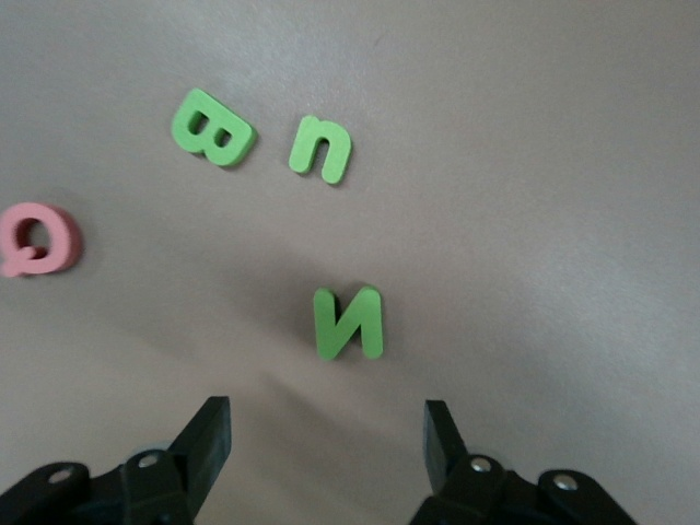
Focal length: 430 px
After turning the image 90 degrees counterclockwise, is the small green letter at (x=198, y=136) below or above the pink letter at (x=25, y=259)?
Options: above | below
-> above
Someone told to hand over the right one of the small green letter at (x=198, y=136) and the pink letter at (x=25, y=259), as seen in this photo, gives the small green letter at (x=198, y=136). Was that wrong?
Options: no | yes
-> no
